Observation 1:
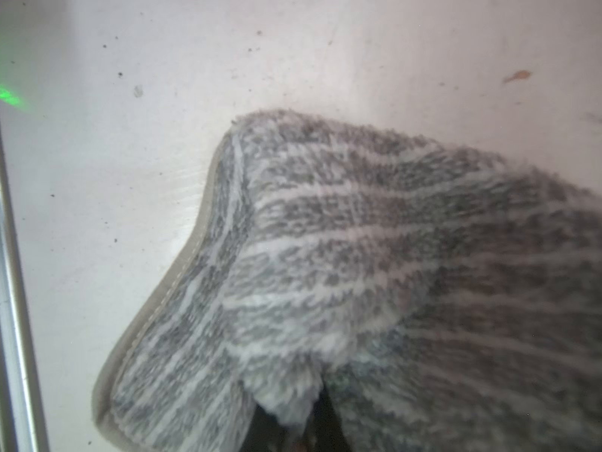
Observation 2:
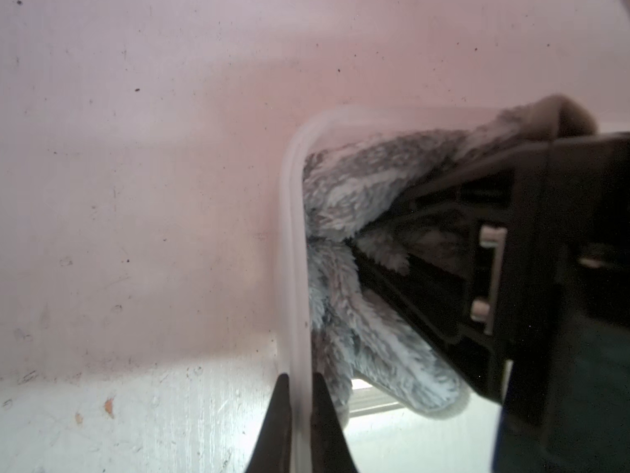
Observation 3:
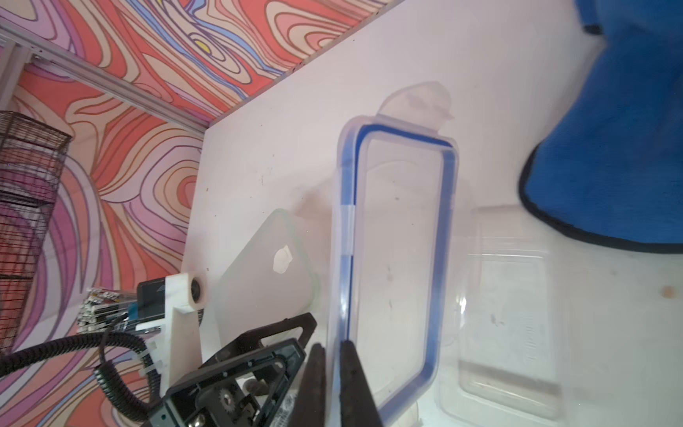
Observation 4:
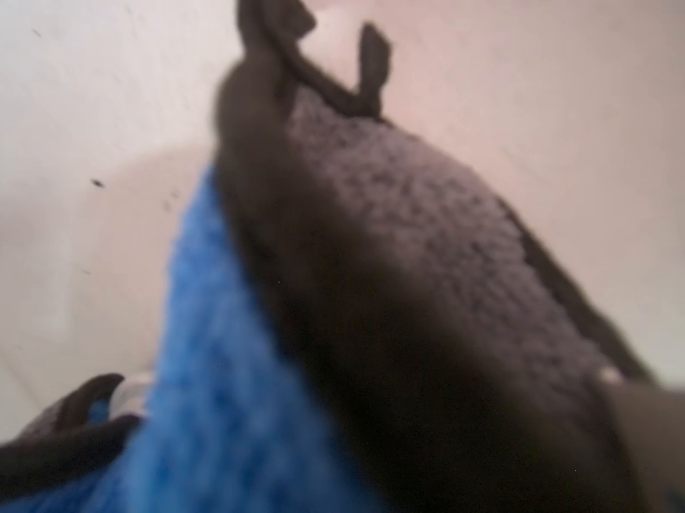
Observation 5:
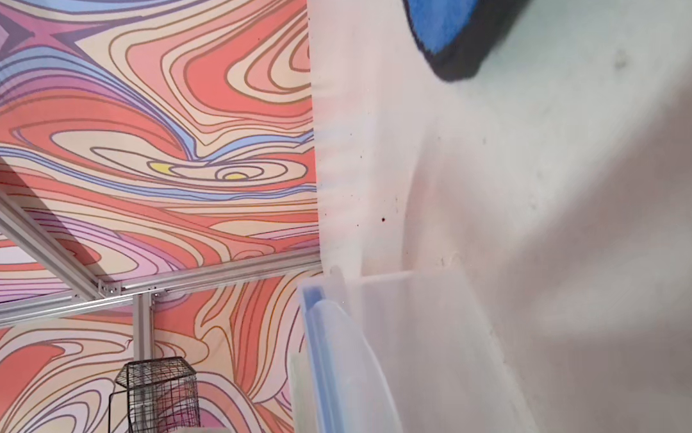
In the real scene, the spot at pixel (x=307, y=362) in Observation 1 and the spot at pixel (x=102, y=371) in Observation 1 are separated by 4 inches, point to point.
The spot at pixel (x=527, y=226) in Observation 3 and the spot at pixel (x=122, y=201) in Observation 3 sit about 31 inches from each other.
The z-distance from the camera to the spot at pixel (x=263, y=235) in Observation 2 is 5 inches.
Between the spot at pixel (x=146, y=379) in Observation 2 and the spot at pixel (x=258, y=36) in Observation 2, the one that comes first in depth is the spot at pixel (x=146, y=379) in Observation 2.
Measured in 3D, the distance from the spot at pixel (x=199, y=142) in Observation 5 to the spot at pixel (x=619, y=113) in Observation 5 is 25 inches.
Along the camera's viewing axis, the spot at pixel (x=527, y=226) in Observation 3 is 10 inches out.
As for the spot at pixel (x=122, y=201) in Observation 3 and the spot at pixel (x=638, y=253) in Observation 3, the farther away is the spot at pixel (x=122, y=201) in Observation 3.
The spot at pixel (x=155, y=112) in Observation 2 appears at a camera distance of 5 inches.
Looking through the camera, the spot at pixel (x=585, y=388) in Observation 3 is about 8 inches away.
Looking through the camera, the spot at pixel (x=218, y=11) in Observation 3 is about 18 inches away.
